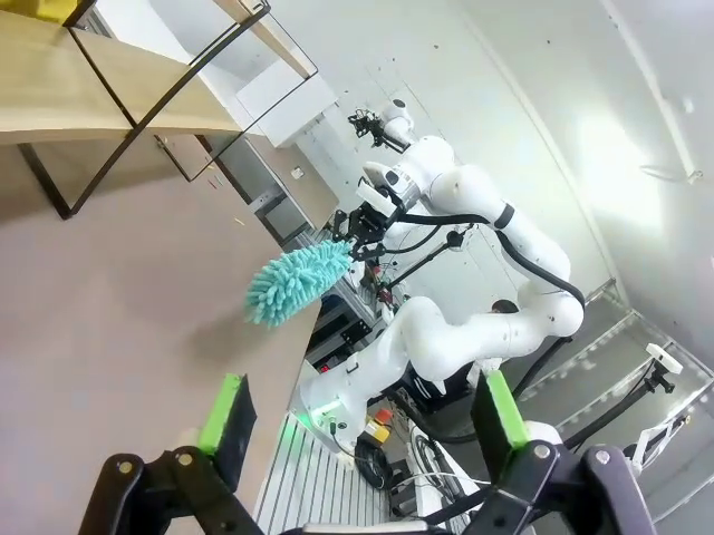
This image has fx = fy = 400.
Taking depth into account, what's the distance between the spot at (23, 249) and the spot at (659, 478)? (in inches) 96.5 inches.
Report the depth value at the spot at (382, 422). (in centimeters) 103.9 centimeters.
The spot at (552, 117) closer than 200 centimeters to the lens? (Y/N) N.
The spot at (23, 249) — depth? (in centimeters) 34.1 centimeters.
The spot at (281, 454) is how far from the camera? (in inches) 29.4 inches.
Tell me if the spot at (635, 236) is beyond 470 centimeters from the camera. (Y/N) N.
